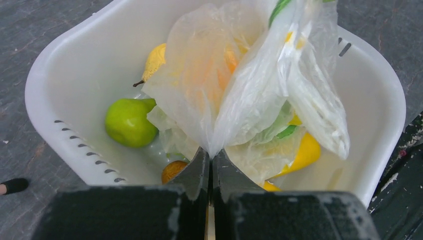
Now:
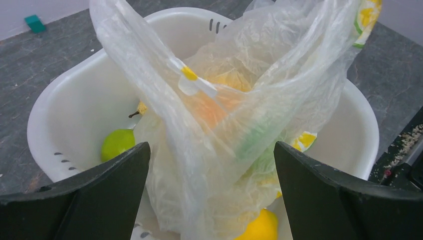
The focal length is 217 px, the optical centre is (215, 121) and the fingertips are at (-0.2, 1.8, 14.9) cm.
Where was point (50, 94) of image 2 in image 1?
[48, 58]
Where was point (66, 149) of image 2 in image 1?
[67, 117]
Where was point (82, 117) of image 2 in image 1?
[83, 84]
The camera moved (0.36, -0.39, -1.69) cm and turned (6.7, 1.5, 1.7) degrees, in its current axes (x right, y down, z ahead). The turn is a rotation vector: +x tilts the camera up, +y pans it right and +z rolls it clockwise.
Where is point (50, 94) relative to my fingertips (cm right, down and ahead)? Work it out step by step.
In image 1: (48, 58)
Lens distortion: small
With the camera's turn undone = (48, 58) rotated by (-6.7, -1.5, -1.7) degrees = (42, 89)
Parallax in x = 42 − 50 = -8 px, too small to triangulate
Depth by eye ≈ 24.1 cm
Right of the camera ≈ -18.5 cm
Down from the camera ≈ -3.0 cm
From the fingertips = (right, down, depth) − fingertips = (-18.5, -3.0, 24.1) − (-0.2, 1.8, 14.9) = (-18.3, -4.8, 9.2) cm
If I closed now, would that point be between the fingertips? no
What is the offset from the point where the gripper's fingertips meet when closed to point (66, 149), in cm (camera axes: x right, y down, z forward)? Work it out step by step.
In image 1: (67, 117)
Lens distortion: small
With the camera's turn undone = (67, 117) rotated by (-6.7, -1.5, -1.7) degrees = (58, 147)
Parallax in x = 58 − 66 = -8 px, too small to triangulate
Depth by eye ≈ 23.0 cm
Right of the camera ≈ -15.9 cm
Down from the camera ≈ 3.1 cm
From the fingertips = (right, down, depth) − fingertips = (-15.9, 3.1, 23.0) − (-0.2, 1.8, 14.9) = (-15.7, 1.3, 8.1) cm
If I closed now, would that point be between the fingertips? no
